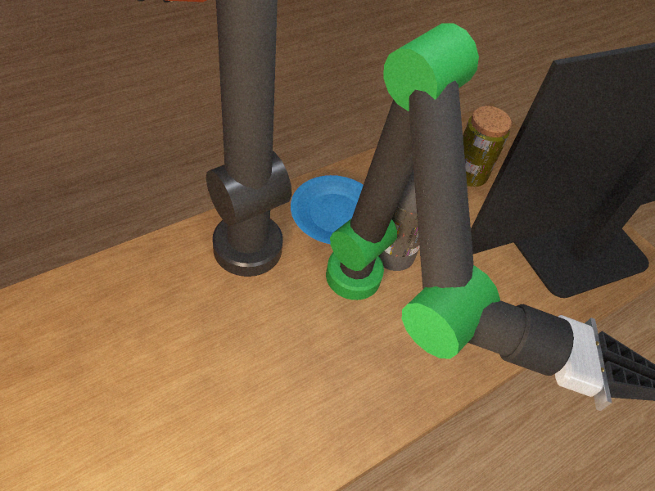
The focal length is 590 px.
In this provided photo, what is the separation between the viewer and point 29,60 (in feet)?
7.704

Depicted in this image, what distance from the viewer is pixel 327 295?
37.51 inches

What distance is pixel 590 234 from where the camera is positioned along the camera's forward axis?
100.0 cm

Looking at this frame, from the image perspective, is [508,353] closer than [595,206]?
Yes

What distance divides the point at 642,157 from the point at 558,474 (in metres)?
1.039

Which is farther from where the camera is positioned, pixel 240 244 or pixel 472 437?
pixel 472 437

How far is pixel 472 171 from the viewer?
1104 millimetres

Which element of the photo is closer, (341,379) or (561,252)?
(341,379)

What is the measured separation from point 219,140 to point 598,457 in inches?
63.36

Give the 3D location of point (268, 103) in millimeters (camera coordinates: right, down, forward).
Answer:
(-73, -175, 728)

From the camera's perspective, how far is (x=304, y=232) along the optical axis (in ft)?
3.300

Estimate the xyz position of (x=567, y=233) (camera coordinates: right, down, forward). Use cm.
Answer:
(44.0, -2.2, 108.4)

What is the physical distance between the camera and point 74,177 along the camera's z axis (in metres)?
2.009

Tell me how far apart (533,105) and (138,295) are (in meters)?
0.624

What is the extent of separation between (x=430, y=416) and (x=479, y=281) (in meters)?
0.328

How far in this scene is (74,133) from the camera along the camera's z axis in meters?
2.132

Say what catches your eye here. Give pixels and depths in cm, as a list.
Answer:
- jar (484, 142): 104.8 cm
- monitor (578, 173): 84.5 cm
- plate (324, 204): 106.5 cm

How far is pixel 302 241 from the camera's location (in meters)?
1.013
